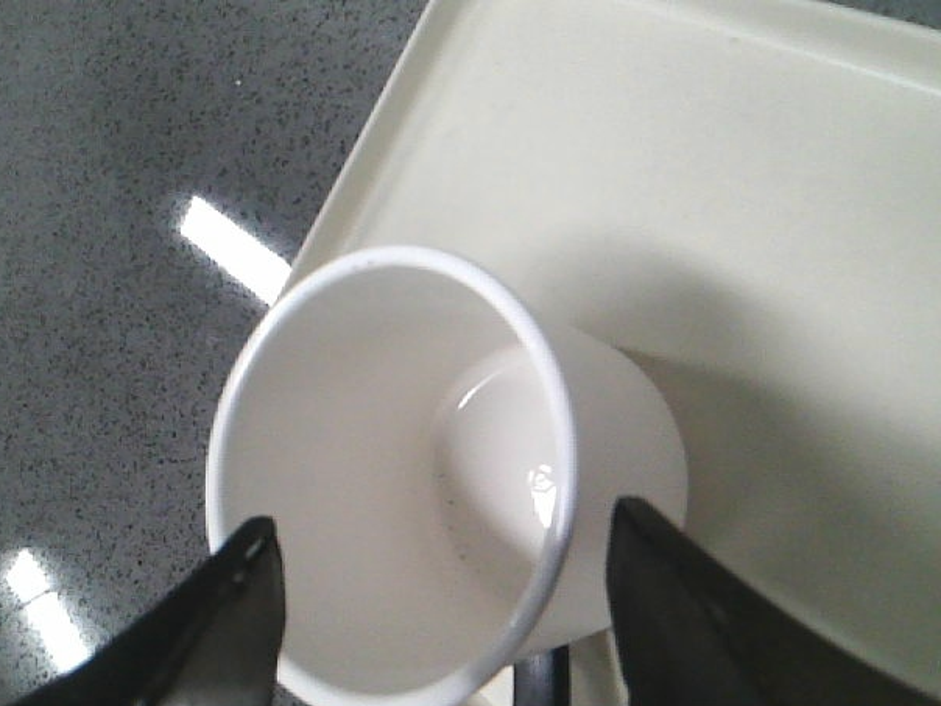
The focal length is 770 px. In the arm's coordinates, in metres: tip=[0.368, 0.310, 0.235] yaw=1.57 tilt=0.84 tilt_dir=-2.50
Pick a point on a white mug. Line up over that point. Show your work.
White mug: pixel (440, 443)
Where the gripper would land: (535, 567)
Error right in the picture ~ -0.077 m
Error up in the picture ~ 0.041 m
Picture right, in the arm's axes = (cos(yaw), sin(yaw)) = (cos(1.57), sin(1.57)) = (0.001, 1.000)
Picture up, in the arm's axes = (-sin(yaw), cos(yaw)) = (-1.000, 0.001)
Move = error right * picture right + error up * picture up = -0.077 * (0.001, 1.000) + 0.041 * (-1.000, 0.001) = (-0.041, -0.077) m
Target = tip + move = (0.368, 0.310) + (-0.041, -0.077) = (0.327, 0.233) m
Distance to move = sqrt((-0.041)**2 + (-0.077)**2) = 0.087 m
Already lined up (within 0.02 m)? 0.087 >= 0.02, so no
